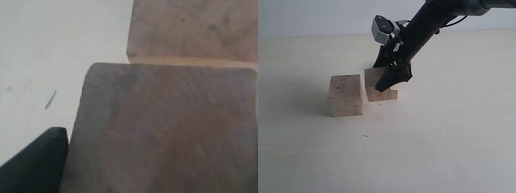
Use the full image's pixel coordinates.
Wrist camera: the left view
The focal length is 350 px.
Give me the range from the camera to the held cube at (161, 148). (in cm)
10.7 cm
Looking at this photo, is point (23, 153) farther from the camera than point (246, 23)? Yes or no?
no
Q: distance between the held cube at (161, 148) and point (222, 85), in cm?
2.7 cm
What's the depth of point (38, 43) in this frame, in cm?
26.5 cm
